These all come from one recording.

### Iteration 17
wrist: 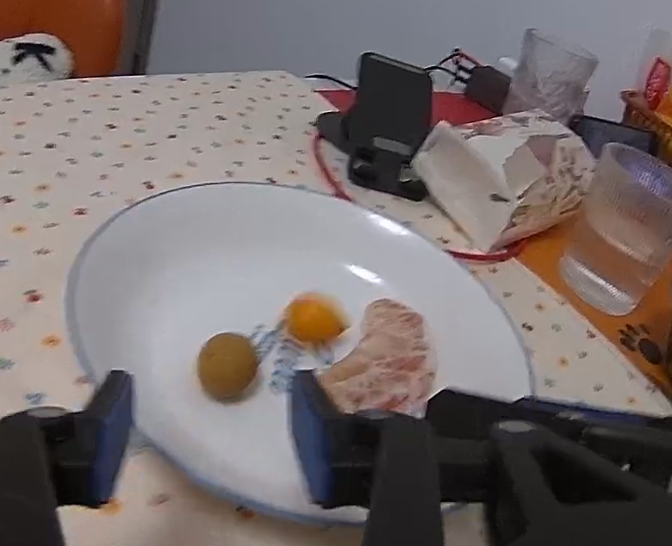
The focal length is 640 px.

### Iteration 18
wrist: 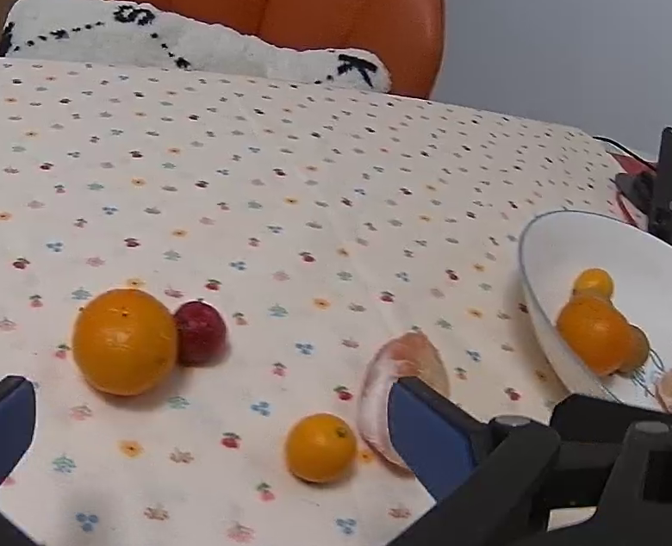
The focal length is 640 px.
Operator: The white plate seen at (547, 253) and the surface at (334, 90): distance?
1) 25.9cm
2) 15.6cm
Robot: 1
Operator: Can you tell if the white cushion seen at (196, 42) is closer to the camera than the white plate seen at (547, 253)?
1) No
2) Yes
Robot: 1
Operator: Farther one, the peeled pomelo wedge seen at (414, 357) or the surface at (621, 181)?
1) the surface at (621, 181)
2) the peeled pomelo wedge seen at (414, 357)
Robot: 1
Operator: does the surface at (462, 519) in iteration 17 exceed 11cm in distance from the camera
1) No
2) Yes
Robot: 2
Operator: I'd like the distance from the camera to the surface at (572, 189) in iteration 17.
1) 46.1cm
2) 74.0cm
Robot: 1
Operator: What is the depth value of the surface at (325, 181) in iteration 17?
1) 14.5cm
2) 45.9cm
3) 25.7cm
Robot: 2
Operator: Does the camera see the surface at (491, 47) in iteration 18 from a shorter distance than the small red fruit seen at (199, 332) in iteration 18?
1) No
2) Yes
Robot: 1
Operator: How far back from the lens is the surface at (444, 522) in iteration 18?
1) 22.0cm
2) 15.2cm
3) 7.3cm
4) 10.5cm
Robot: 3
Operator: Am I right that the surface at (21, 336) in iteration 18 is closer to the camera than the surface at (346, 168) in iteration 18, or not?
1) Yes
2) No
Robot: 1
